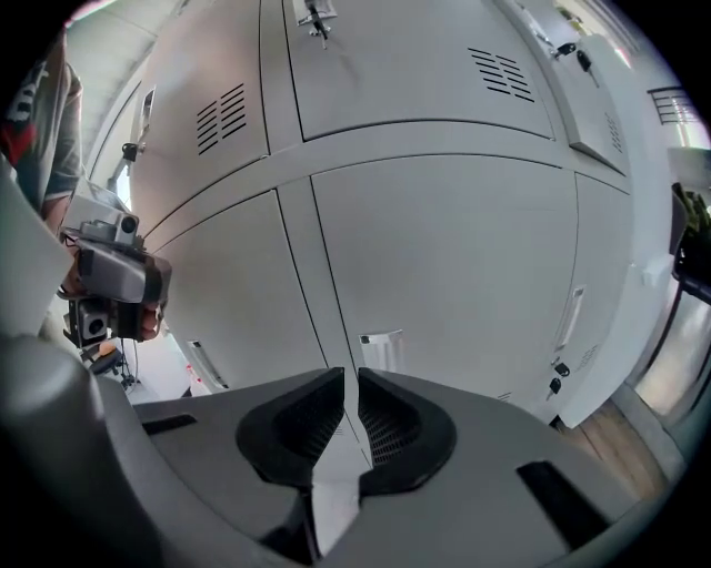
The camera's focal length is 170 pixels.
Q: is the spot at pixel (221, 202) further away than 20 cm from cam
A: No.
Q: The spot at pixel (268, 291) is it farther from camera than the spot at pixel (407, 134)?
A: Yes.
Q: What's the range from the camera to the spot at pixel (222, 294)? In centimeters, please.
A: Around 16.3 cm.
Q: Out of the spot at pixel (361, 169) and the spot at pixel (360, 296), which one is the farther away?
A: The spot at pixel (360, 296).
Q: Range to the spot at pixel (219, 305)? In centimeters, please.
A: Around 17.0 cm.
